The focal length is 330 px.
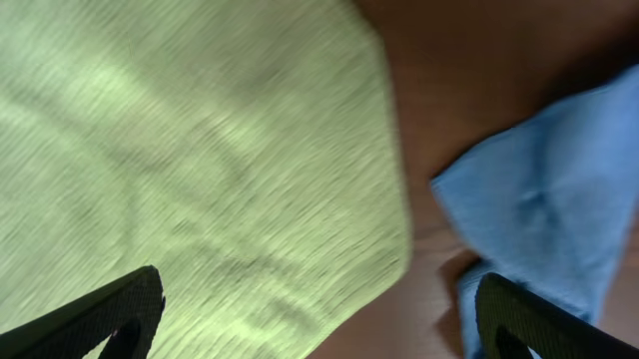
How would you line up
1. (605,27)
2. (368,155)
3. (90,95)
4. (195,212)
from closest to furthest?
(90,95), (195,212), (368,155), (605,27)

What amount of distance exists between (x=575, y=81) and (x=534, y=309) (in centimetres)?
26.0

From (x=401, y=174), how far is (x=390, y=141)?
0.084 ft

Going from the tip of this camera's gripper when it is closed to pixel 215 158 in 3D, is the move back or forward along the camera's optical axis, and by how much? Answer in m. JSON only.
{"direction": "forward", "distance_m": 0.096}

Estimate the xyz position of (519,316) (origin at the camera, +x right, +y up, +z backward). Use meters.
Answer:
(0.048, -0.033, -0.076)

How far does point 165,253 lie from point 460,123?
0.707 feet

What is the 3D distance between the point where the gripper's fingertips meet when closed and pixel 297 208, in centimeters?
12.0

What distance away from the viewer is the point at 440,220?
0.811 ft

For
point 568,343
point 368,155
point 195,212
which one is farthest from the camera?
point 368,155

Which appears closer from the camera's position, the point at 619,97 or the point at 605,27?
the point at 619,97

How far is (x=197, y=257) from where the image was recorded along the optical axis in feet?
0.657

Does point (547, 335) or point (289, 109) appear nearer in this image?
point (547, 335)

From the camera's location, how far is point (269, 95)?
191mm

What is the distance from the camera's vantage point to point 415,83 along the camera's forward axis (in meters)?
0.215

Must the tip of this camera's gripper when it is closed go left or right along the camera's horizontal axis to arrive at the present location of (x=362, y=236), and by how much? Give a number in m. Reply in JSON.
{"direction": "right", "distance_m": 0.033}

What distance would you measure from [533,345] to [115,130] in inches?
7.76

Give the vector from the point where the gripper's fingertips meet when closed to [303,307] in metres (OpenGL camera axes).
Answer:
(-0.009, -0.058, -0.137)

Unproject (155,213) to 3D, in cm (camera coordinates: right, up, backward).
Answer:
(-9.4, -2.1, -18.8)

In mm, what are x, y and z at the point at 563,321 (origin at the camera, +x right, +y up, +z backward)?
(50, -29, -65)

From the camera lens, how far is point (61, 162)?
0.167m

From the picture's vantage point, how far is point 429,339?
274 mm

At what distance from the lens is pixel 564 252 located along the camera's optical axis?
257mm

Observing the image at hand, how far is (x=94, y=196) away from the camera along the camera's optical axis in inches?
6.91

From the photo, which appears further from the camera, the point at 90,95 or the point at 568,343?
the point at 90,95

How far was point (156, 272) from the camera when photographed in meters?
0.092

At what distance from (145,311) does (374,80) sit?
17.6 cm

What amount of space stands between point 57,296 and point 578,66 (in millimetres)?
389
